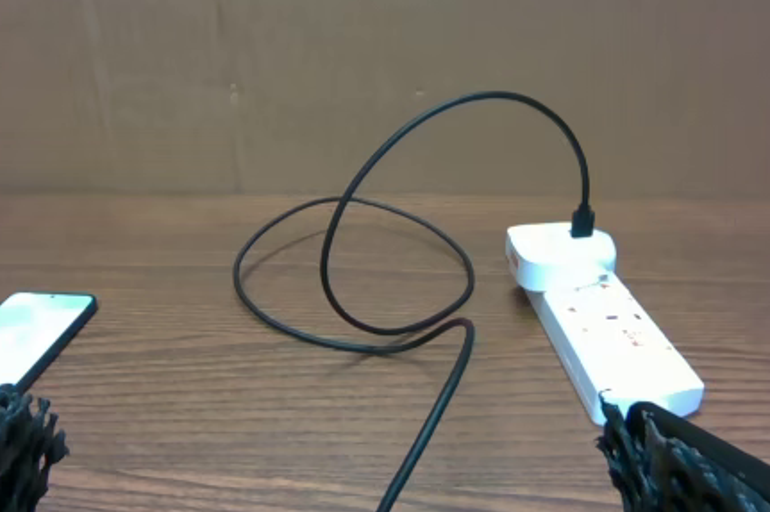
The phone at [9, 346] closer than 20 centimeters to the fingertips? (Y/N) N
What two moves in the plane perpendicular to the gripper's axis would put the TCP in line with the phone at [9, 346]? left by 22.9 centimeters, then down by 17.5 centimeters
